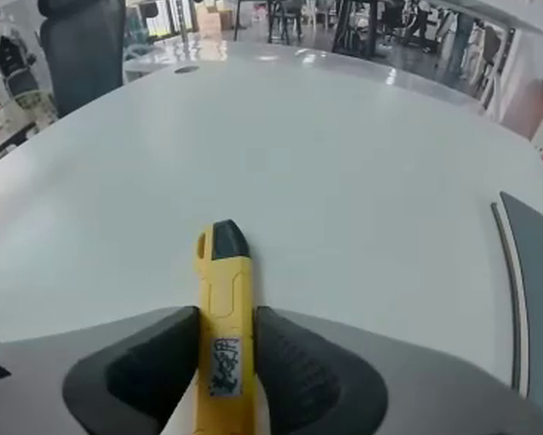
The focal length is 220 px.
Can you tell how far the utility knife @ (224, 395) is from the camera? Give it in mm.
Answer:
98 mm.
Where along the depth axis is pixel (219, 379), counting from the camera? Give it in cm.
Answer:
10.1 cm.
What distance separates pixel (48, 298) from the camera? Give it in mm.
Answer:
127 mm.
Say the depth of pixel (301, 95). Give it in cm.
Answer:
37.4 cm.
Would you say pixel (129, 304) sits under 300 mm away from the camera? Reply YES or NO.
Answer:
YES.
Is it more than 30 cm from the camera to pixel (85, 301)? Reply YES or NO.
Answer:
NO.
